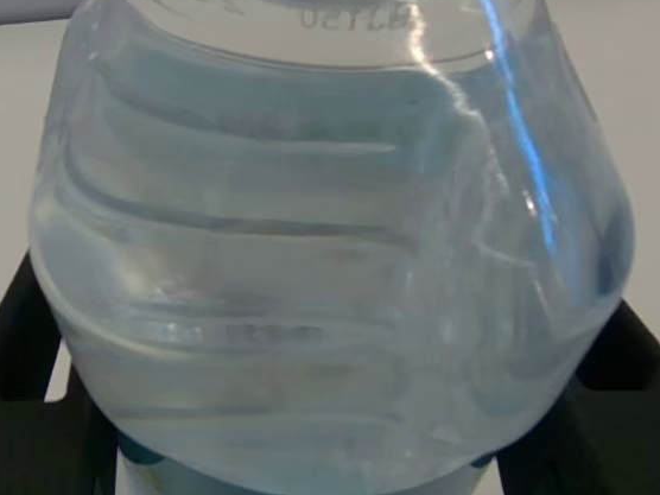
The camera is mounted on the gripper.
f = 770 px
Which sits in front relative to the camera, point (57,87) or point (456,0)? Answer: Point (57,87).
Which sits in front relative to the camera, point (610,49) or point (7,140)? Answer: Point (7,140).
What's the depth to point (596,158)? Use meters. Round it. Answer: 0.26 metres.
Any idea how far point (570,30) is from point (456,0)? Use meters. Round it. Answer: 0.04 metres.
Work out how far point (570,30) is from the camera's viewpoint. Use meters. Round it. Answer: 0.30 metres.
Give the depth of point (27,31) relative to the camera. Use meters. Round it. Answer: 0.28 metres.
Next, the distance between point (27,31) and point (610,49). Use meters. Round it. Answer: 0.22 metres.
